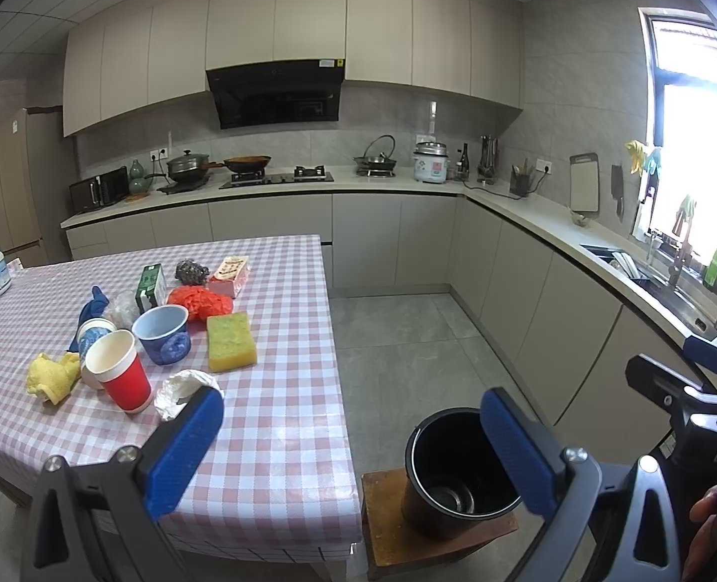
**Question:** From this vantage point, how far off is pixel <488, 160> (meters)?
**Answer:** It's roughly 2.156 m from the lens.

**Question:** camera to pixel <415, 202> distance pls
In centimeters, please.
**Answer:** The depth is 187.4 cm.

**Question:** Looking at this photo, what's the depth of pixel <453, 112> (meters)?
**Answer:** 2.075 m or so.

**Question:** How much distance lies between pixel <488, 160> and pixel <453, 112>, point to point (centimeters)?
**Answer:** Looks like 48.3 cm.

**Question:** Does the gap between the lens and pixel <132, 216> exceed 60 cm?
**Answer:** Yes

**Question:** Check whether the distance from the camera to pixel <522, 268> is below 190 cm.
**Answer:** Yes

